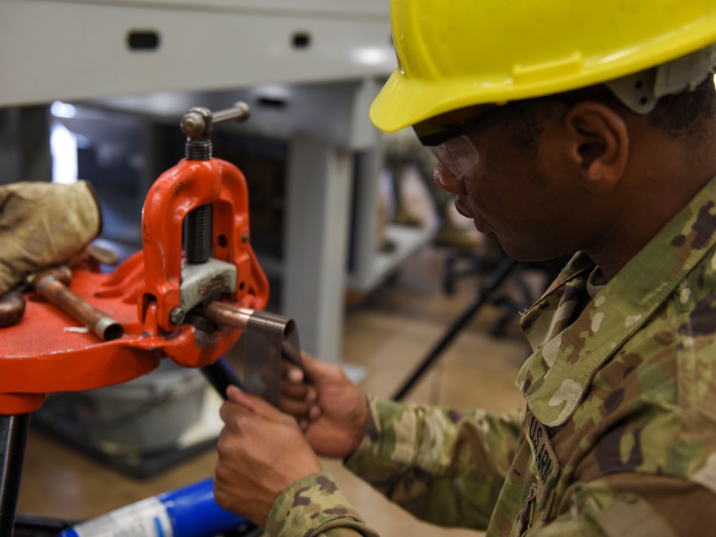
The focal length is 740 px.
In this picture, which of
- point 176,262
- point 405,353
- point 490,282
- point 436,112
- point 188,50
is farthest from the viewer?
point 405,353

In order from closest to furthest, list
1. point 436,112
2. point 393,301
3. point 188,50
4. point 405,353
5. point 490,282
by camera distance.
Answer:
point 436,112 < point 188,50 < point 490,282 < point 405,353 < point 393,301

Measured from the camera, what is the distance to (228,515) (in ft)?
3.06

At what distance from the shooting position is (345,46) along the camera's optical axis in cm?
183

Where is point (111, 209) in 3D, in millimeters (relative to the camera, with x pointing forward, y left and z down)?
(3224, 1080, -257)

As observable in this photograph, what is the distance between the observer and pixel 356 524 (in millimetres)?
716

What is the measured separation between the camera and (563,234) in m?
0.66

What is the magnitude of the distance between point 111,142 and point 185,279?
263 cm

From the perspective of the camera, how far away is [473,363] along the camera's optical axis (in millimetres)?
2745

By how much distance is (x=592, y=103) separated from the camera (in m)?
0.59

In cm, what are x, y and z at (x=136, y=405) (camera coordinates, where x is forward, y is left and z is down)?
(185, 56, 34)

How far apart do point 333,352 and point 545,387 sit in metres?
1.70

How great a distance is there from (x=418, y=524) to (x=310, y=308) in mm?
734

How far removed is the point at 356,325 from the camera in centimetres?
304

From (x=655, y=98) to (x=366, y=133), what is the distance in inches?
62.4

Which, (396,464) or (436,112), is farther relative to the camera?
(396,464)

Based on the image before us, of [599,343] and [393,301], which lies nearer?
[599,343]

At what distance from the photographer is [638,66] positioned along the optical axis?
0.57 meters

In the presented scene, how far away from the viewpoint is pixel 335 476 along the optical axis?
1.93 m

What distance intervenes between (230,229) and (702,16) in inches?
20.5

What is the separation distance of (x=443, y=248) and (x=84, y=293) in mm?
3425

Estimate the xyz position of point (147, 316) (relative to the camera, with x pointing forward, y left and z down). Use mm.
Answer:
(757, 216, 49)

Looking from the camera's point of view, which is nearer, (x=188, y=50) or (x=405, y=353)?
(x=188, y=50)
